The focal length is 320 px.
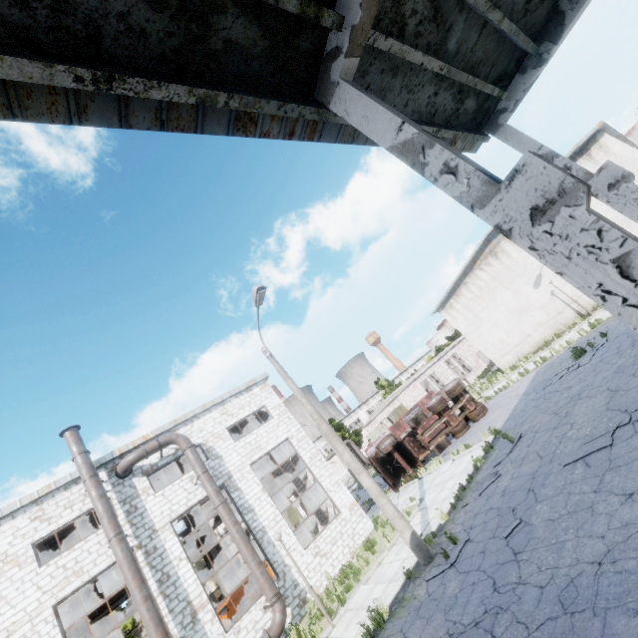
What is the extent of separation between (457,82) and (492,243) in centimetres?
2100

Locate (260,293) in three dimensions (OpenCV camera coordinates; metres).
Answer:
(-2.15, -0.94, 11.73)

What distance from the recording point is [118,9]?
2.94 m

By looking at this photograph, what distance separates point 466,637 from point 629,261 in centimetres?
735

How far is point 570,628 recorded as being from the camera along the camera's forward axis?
4.73 meters

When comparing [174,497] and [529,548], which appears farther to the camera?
[174,497]

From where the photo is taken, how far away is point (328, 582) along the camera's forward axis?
15414 mm

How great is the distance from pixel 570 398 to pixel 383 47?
1340 centimetres

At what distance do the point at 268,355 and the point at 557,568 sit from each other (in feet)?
32.4

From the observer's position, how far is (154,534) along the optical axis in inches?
576

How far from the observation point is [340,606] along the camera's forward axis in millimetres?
12141

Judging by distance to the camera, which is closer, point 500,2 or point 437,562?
point 500,2

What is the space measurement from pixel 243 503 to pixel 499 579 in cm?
1325

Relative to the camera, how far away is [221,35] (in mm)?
3602

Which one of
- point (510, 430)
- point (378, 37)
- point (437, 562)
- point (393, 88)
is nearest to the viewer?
point (378, 37)

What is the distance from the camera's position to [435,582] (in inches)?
336

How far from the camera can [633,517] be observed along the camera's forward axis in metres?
5.52

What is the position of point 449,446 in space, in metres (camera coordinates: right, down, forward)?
(8.62, 8.42, 21.14)

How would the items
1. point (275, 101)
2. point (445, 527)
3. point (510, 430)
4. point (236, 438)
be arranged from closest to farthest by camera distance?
point (275, 101), point (445, 527), point (510, 430), point (236, 438)

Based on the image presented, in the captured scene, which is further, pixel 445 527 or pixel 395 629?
pixel 445 527

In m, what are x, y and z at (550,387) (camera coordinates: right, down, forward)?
(11.04, 3.25, 15.20)

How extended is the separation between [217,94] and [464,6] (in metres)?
5.25

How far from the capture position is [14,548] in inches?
506
